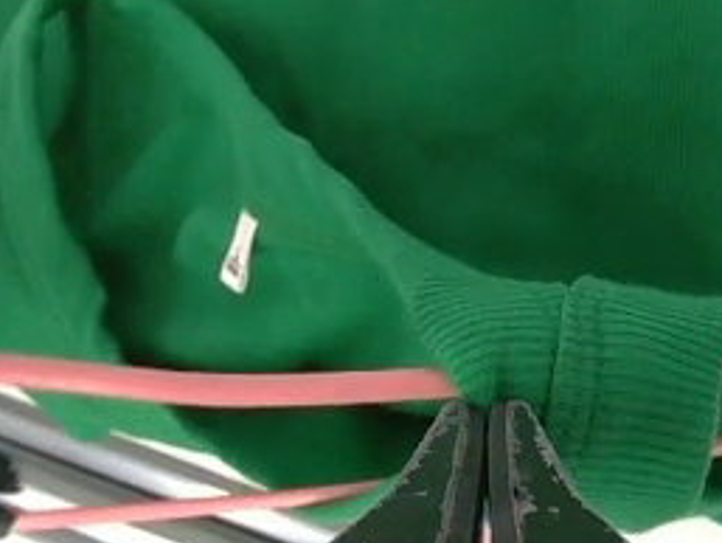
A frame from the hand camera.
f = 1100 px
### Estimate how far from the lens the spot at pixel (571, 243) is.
282 millimeters

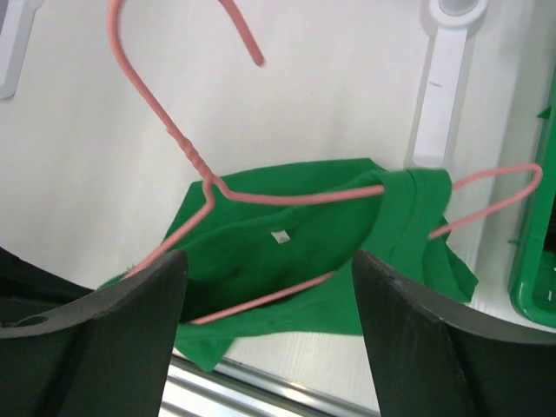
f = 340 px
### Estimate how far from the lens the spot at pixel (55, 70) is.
508 millimeters

